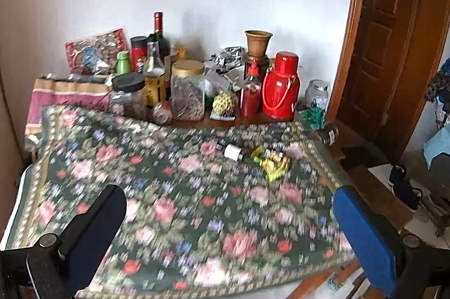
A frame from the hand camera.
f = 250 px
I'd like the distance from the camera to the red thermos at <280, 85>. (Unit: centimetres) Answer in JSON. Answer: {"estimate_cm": 68.2}
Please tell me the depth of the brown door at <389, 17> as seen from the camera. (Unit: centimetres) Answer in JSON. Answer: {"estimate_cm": 147.2}
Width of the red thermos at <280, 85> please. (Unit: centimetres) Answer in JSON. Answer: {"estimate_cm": 10.4}
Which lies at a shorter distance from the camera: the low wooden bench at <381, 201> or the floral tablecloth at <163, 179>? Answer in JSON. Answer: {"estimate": "floral tablecloth"}
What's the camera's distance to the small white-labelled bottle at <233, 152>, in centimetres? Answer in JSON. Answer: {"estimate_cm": 57.8}
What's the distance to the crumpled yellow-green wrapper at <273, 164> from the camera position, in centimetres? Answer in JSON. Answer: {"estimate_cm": 55.0}
